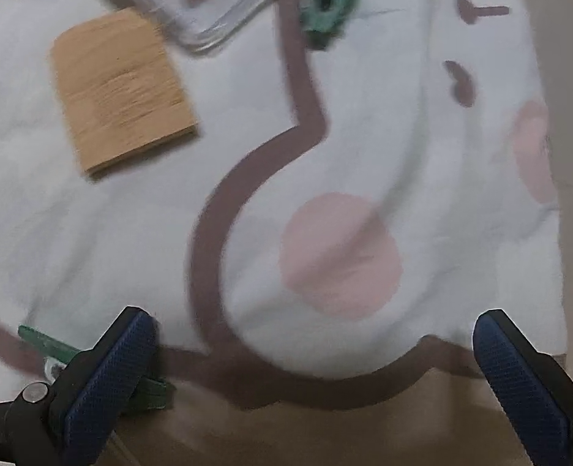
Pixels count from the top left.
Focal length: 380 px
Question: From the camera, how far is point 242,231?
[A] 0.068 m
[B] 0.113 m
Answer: B

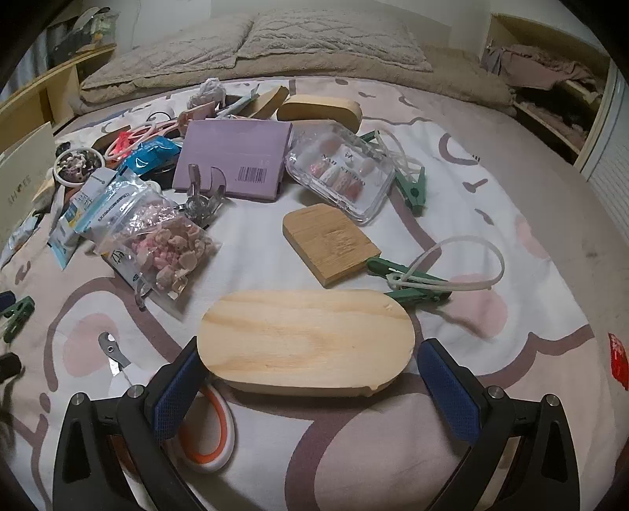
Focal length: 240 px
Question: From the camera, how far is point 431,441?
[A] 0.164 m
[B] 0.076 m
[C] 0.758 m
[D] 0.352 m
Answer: B

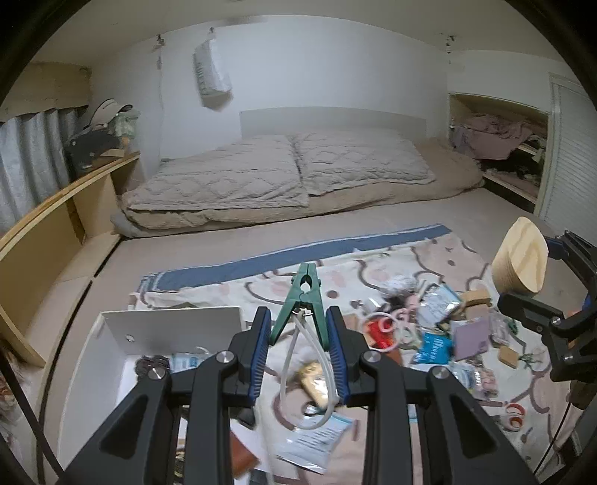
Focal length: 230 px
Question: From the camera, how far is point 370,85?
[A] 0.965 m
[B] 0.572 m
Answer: A

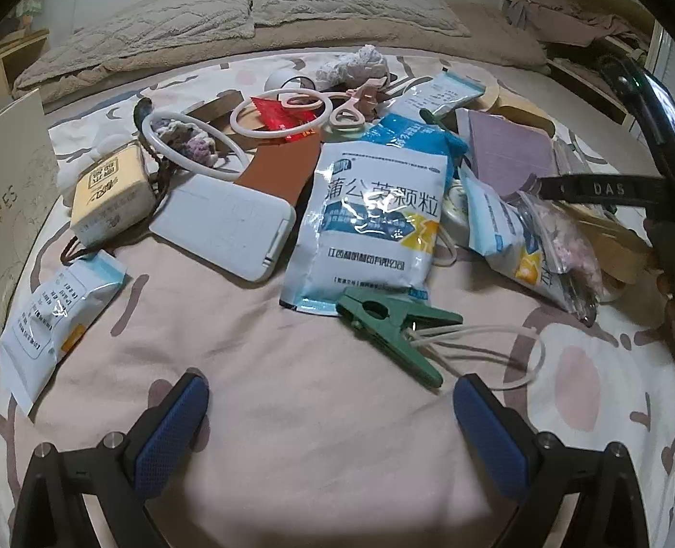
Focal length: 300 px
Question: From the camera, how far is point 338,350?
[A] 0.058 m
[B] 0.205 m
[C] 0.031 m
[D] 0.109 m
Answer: D

